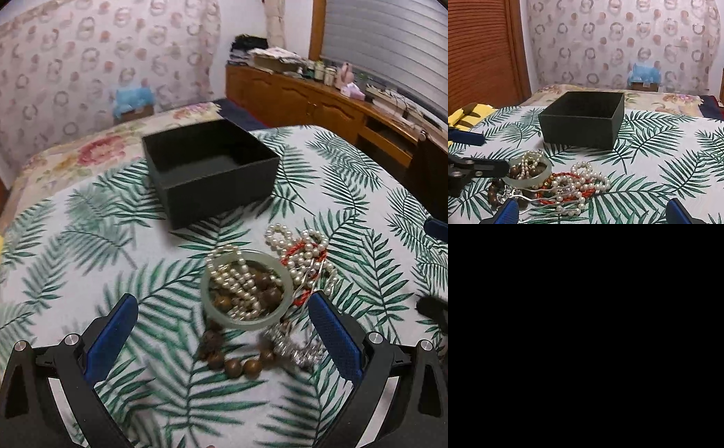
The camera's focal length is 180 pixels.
> Say the depth of the point at [668, 109]. No need to be exact.
1125 millimetres.
> Depth to the point at [561, 181], please. No need to be exact.
218 millimetres.
> distance camera the point at [510, 39]
No need to be exact.
1285 millimetres.
> Please compare the point at [723, 57] and the point at [652, 217] and say which is nearer to the camera.
The point at [652, 217].
> Which of the two, the point at [577, 152] or the point at [573, 37], is further from the camera?
The point at [573, 37].
